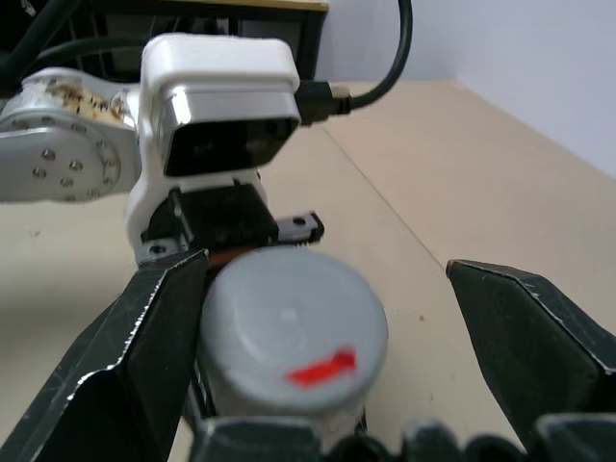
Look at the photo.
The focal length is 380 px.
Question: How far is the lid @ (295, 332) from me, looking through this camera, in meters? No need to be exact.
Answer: 0.09 meters

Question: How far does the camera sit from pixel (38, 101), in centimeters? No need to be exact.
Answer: 16 centimeters

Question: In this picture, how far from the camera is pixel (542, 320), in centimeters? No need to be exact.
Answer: 7 centimeters

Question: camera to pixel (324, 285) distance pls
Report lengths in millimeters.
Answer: 100 millimeters

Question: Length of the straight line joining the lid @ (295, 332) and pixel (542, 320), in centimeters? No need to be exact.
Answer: 5 centimeters

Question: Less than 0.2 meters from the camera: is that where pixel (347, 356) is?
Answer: yes

